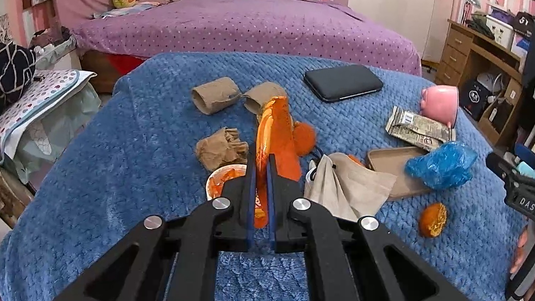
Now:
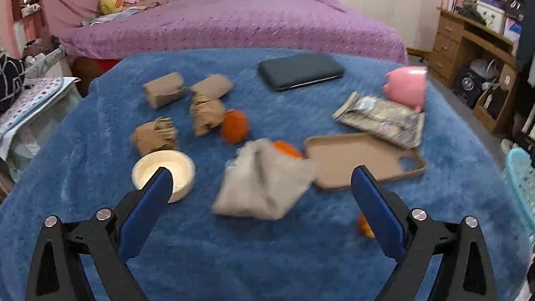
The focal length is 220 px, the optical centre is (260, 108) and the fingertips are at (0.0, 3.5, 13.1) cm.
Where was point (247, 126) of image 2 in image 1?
[315, 138]
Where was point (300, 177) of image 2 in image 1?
[380, 188]
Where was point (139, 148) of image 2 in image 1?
[207, 161]
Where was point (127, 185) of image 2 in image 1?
[194, 203]
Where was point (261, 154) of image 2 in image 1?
[339, 167]
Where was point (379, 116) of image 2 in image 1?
[421, 130]
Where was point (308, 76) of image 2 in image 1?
[354, 88]
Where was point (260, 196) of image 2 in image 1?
[347, 207]
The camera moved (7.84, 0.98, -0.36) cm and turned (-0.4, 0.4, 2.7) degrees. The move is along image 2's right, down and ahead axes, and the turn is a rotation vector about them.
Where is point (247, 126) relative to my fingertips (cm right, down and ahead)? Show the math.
Same point in image 1: (315, 138)
Lens distortion: small
With the camera's turn undone = (315, 138) rotated by (0.4, -0.4, -2.7) degrees = (315, 134)
Parallax in x = 315 - 247 = 68 px
Pixels from centre = 315 - 260 = 55 px
Depth = (focal length · move right - pixels from centre · move ahead) / parallax = (220 · 7.84 - 55 · (-0.36)) / 68 = (1724.8 - (-19.8)) / 68 = 1744.6 / 68 = 25.7 cm
Right of the camera = (x - centre x) · depth / focal length = (247 - 260) · 25.7 / 220 = -1.5 cm
Down from the camera = (y - centre y) · depth / focal length = (126 - 108) · 25.7 / 220 = 2.1 cm
From the fingertips = (right, down, depth) - fingertips = (-1.5, 2.1, 25.7) - (0.0, 3.5, 13.1) = (-1.5, -1.4, 12.6) cm
Between the fingers? no
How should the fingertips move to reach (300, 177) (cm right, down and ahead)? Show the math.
Same point in image 1: (380, 188)
Lens distortion: too large to triangulate
Depth ≈ 18.4 cm
Right of the camera ≈ 3.5 cm
Down from the camera ≈ 6.0 cm
From the fingertips = (right, down, depth) - fingertips = (3.5, 6.0, 18.4) - (0.0, 3.5, 13.1) = (3.5, 2.5, 5.3) cm
Between the fingers? no
